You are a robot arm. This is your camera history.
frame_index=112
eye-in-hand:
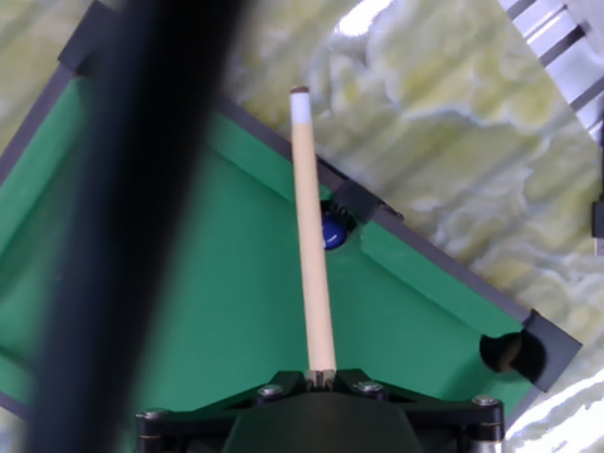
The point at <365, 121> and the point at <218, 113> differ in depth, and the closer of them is the point at <218, 113>.
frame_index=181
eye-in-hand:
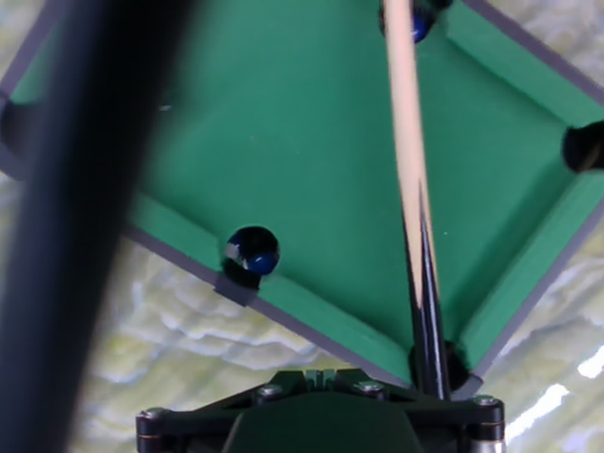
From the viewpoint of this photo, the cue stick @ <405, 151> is 33.4 cm away.
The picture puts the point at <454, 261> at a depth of 37.9 cm.
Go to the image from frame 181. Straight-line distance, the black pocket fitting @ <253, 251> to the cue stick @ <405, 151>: 12.7 cm.
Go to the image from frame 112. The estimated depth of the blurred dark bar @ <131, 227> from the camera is 34.3 cm.
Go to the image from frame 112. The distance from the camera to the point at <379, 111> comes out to 39.8 cm.
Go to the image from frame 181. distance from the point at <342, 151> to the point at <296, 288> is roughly 9.3 cm
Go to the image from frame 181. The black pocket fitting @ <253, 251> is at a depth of 39.2 cm.
